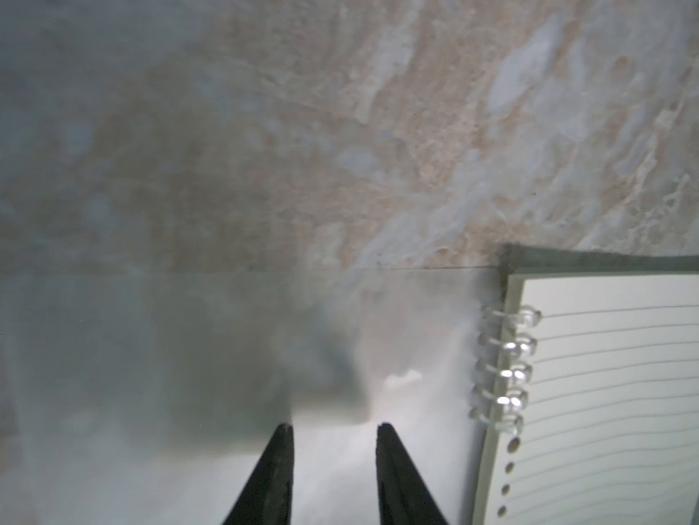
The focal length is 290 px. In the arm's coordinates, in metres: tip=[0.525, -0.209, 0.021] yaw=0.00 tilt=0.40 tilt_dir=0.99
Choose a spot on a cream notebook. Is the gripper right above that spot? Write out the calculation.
Cream notebook: at (617, 370)
Going straight down, the gripper lands at: (327, 412)
Error right in the image ≈ 0.130 m
Error up in the image ≈ 0.002 m
Image right, in the arm's axes = (cos(yaw), sin(yaw)) = (cos(0.00), sin(0.00)) = (1.000, 0.000)
Image up, in the arm's axes = (-sin(yaw), cos(yaw)) = (0.000, 1.000)
Move = error right * image right + error up * image up = 0.130 * (1.000, 0.000) + 0.002 * (0.000, 1.000) = (0.130, 0.002) m
Target = tip + move = (0.525, -0.209) + (0.130, 0.002) = (0.655, -0.207) m
Length of the move = sqrt(0.130^2 + 0.002^2) = 0.130 m
Lined up (within 0.02 m)? 0.130 >= 0.02, so no
